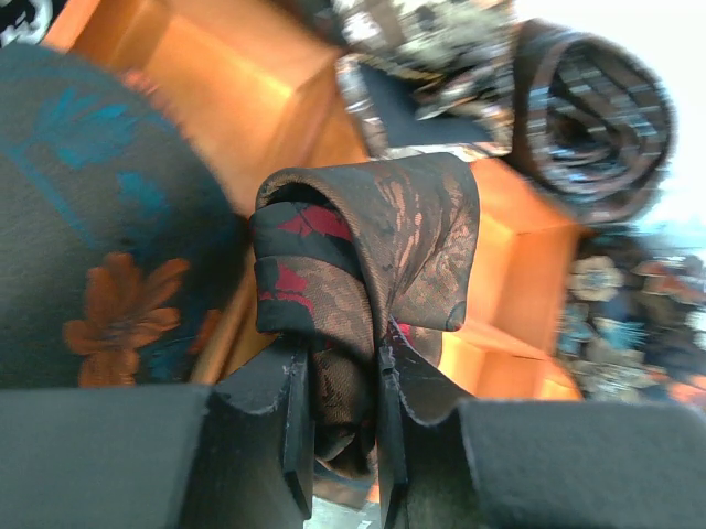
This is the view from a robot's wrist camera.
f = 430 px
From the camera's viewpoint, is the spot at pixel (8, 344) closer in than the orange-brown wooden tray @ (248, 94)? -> yes
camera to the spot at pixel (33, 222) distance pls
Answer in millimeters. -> 83 millimeters
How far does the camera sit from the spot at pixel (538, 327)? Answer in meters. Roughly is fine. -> 0.24 meters
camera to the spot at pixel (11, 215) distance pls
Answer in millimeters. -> 81 millimeters
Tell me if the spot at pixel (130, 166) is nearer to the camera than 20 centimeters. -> yes
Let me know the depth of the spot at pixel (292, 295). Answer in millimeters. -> 108 millimeters
